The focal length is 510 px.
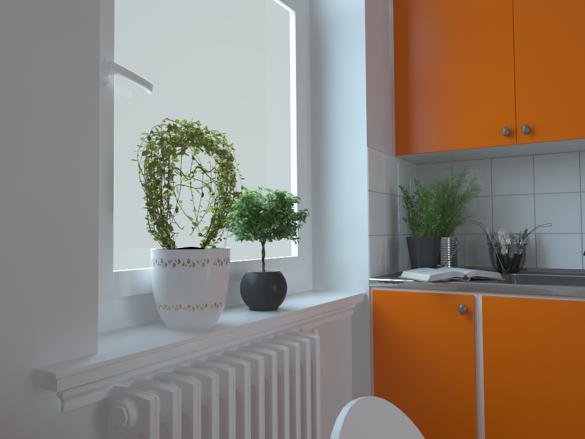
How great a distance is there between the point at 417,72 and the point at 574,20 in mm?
634

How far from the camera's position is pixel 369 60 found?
2179mm

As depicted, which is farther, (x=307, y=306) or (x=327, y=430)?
(x=327, y=430)

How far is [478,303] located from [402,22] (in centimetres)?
134

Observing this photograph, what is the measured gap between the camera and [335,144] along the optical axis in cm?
220

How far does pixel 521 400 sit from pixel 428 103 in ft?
4.21

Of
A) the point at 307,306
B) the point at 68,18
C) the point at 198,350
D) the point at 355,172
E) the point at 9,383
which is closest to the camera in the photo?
the point at 9,383

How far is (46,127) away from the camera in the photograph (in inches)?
38.5

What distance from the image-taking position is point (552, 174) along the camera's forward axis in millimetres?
2344

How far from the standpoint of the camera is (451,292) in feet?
6.34

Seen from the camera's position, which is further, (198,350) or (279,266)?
(279,266)

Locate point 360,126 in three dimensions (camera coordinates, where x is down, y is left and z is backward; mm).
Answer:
(-368, -352, -2139)

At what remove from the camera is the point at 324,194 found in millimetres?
2223

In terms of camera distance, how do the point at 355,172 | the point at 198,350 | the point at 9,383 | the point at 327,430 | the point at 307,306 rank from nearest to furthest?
the point at 9,383
the point at 198,350
the point at 307,306
the point at 327,430
the point at 355,172

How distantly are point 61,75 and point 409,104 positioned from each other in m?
1.71

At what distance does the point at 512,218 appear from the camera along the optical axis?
2428 mm

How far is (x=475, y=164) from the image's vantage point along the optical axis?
2.53 m

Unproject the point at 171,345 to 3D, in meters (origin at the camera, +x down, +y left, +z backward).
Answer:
(0.30, 0.24, -1.15)

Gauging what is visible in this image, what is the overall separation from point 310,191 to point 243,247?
575 mm

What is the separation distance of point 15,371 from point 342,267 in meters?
1.46

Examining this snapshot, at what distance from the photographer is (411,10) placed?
7.73ft

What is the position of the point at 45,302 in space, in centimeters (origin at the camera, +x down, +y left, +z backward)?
(17, 44, -97)

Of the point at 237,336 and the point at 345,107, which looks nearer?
the point at 237,336
